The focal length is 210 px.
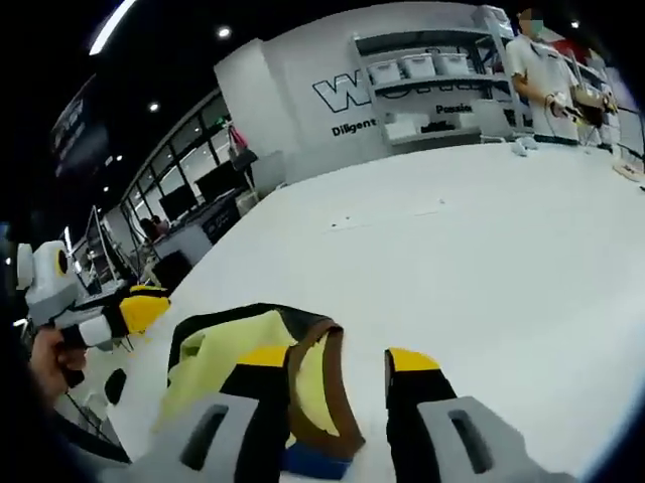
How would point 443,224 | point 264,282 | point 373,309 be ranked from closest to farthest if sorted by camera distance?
point 373,309, point 443,224, point 264,282

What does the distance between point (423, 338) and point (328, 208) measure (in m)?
0.435

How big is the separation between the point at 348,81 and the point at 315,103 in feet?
1.584

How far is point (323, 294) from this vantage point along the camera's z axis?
286mm

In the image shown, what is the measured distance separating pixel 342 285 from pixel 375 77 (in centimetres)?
203.4

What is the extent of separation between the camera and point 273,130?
2115 millimetres

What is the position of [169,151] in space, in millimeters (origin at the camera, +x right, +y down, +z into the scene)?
(-3354, -2062, 3004)

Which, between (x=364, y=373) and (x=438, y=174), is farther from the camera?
(x=438, y=174)

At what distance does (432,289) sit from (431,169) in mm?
493

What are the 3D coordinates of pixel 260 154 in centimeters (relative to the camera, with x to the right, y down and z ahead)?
(-89.8, -119.4, 228.9)

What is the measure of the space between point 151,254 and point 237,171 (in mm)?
1659

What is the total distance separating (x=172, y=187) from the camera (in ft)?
11.388

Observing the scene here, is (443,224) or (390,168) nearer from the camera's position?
(443,224)

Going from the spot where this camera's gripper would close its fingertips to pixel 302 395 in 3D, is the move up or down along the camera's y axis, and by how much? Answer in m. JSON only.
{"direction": "down", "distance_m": 0.062}

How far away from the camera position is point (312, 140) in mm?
2360

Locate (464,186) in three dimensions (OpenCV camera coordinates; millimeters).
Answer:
(303, -154, 415)

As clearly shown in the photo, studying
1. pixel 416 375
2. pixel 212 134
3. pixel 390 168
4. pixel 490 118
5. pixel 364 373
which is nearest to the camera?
pixel 416 375

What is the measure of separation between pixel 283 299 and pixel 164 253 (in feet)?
8.758

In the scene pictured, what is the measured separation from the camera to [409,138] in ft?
5.358

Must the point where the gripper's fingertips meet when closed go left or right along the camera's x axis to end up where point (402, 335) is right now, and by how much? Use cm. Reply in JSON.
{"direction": "right", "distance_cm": 5.7}

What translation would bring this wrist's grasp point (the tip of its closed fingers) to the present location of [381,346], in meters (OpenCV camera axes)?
(0.035, 0.038, 0.065)

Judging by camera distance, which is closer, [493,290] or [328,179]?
[493,290]

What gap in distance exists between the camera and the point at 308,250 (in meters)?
0.405

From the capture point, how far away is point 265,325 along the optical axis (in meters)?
0.205

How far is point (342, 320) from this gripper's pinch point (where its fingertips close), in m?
0.112

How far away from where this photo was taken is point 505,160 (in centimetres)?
48.1

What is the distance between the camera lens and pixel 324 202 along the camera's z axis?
610mm
